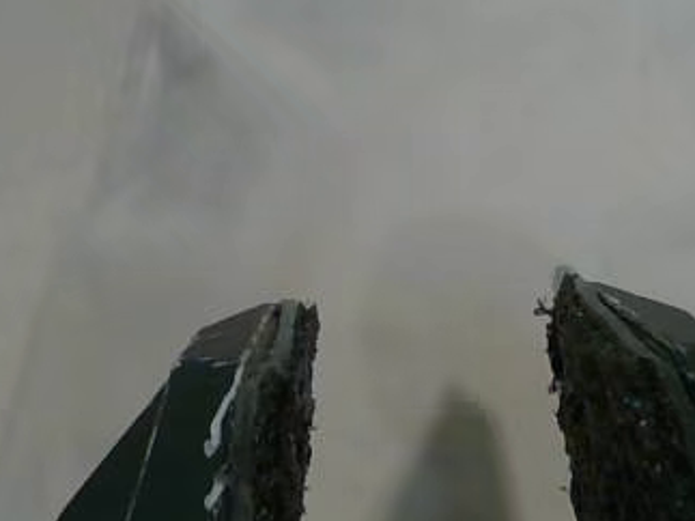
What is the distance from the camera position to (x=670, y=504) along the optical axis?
0.234ft

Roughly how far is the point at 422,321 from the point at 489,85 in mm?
56

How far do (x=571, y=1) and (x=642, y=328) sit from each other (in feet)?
0.379

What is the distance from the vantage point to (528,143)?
0.164 metres

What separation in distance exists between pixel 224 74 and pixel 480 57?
76mm

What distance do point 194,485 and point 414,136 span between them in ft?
0.374

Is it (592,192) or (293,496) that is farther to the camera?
(592,192)

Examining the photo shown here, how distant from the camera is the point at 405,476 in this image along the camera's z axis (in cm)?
13.3

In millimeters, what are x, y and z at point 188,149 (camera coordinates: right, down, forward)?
(-42, -29, 229)

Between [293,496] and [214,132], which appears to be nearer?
[293,496]

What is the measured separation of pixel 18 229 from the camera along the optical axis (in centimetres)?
35.1

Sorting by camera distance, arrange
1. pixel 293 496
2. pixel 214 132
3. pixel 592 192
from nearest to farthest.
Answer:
pixel 293 496 → pixel 592 192 → pixel 214 132

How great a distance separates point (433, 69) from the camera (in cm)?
18.2

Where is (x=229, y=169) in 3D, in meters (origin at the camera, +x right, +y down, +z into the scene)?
(-0.028, -0.022, 0.208)

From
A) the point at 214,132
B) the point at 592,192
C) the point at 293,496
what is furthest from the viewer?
the point at 214,132

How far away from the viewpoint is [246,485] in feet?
0.237

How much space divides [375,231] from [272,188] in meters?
0.038

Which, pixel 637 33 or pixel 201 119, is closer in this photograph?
pixel 637 33

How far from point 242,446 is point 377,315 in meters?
0.077

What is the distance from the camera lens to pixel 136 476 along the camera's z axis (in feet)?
0.238

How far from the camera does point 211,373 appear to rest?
0.082m

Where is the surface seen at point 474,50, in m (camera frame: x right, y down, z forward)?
(0.026, -0.044, 0.181)

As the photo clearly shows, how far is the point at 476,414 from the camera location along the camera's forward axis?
134 mm
